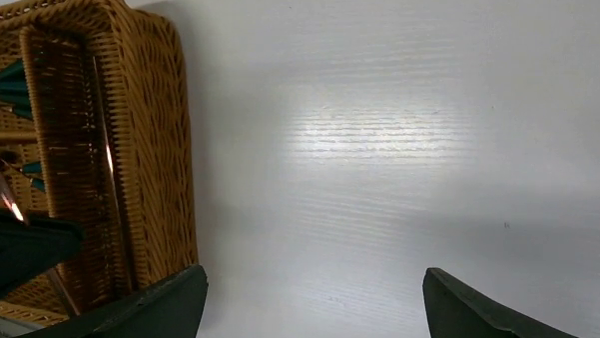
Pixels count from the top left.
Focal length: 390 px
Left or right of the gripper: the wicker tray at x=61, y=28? left
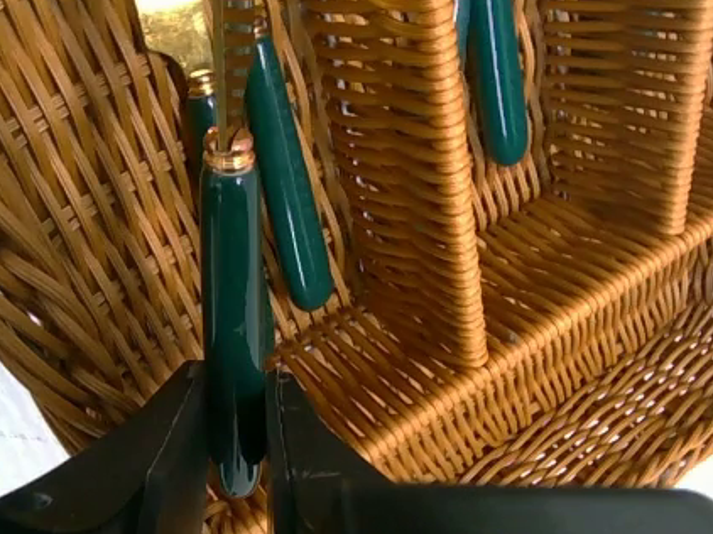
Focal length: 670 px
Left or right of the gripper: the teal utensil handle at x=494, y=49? right
